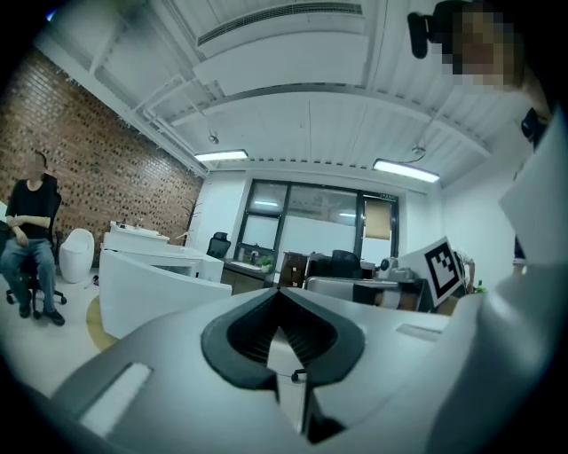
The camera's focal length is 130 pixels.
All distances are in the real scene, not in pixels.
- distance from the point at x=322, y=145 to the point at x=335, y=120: 0.60 m.
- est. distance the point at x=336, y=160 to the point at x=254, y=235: 2.46 m.
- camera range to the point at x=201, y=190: 3.36 m.
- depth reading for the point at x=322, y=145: 2.20 m.
